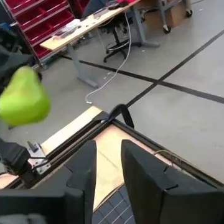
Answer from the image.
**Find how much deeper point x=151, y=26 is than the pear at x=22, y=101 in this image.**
around 3.32 m

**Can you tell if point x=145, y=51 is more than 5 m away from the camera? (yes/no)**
no

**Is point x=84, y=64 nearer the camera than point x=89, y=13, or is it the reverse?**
point x=89, y=13

